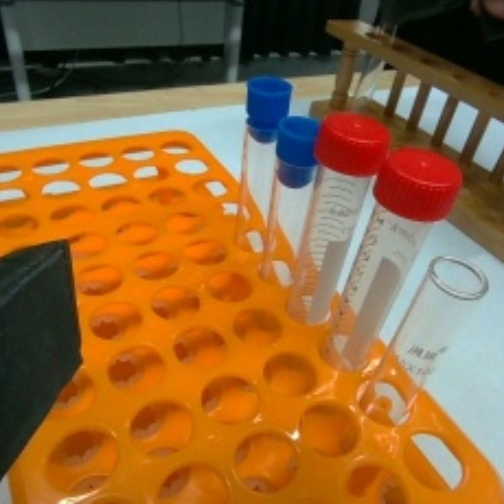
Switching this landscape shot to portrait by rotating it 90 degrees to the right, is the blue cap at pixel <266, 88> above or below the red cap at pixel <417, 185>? above
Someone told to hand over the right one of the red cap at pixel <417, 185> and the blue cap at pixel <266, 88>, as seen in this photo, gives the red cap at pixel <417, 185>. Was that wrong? no
